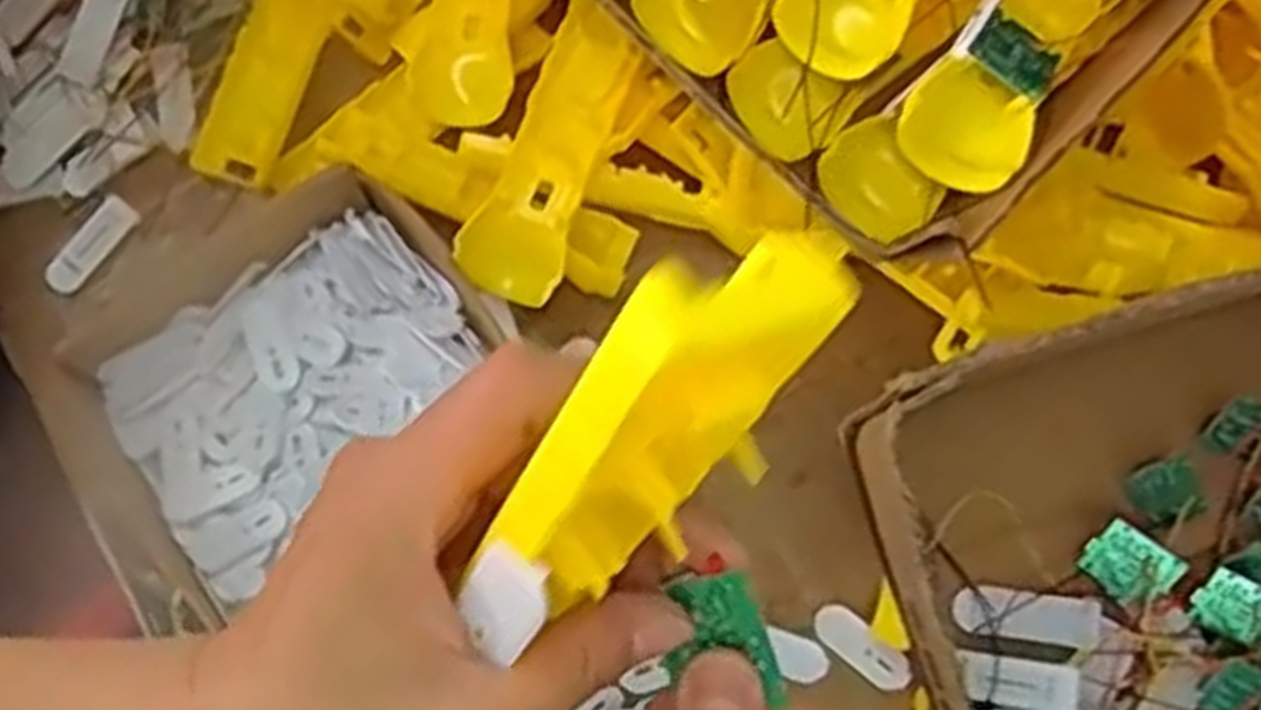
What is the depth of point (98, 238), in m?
0.70
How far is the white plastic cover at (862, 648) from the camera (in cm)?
63.1
